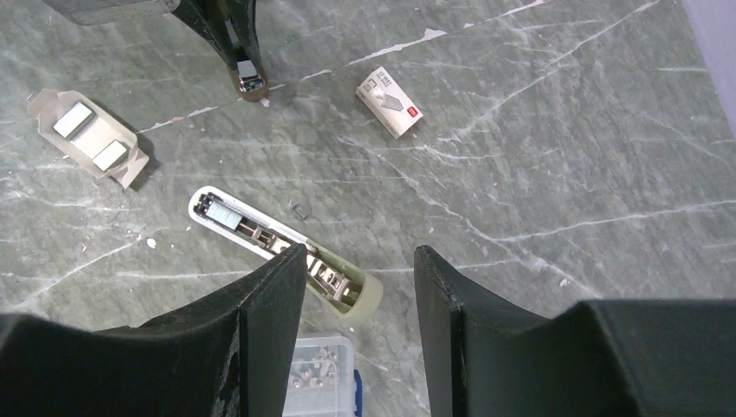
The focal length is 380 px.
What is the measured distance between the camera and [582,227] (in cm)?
36.2

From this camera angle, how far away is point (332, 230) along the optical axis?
31.7 cm

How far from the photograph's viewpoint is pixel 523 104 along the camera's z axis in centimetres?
35.8

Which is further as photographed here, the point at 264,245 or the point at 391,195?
the point at 391,195

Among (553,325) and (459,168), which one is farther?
(459,168)

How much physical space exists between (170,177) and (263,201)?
0.073 m

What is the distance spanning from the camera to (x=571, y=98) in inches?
14.50

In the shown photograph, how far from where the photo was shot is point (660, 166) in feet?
1.258

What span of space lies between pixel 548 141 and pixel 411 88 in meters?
0.142

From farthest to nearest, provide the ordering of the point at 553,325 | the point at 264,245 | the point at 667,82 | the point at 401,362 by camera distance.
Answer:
the point at 667,82 → the point at 401,362 → the point at 264,245 → the point at 553,325

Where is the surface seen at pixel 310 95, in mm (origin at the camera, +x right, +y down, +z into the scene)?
(-55, -95, 320)

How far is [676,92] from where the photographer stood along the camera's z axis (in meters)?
0.393

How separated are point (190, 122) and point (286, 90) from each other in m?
0.081

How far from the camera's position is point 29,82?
0.280 m

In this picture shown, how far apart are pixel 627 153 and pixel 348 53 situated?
0.961ft

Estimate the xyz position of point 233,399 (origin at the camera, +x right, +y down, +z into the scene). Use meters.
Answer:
(-0.027, 0.037, 0.072)

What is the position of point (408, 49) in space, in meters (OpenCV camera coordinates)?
(0.030, -0.142, 0.339)

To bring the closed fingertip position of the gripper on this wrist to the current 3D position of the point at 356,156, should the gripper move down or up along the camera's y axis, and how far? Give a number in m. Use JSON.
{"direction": "up", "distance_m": 0.061}

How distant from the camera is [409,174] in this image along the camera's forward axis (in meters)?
0.332

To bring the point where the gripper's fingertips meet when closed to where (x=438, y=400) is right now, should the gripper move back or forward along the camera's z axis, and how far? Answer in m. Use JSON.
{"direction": "back", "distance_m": 0.054}

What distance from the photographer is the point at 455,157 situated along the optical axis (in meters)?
0.341

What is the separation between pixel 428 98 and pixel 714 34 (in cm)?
33.8

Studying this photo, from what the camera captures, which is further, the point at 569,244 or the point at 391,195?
the point at 569,244

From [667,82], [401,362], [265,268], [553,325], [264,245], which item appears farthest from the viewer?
[667,82]

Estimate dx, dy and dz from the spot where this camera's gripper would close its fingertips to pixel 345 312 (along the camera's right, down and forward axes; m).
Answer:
(-0.011, 0.041, 0.062)

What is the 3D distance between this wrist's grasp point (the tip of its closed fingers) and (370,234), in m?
0.173

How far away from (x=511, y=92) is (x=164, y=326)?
357 millimetres
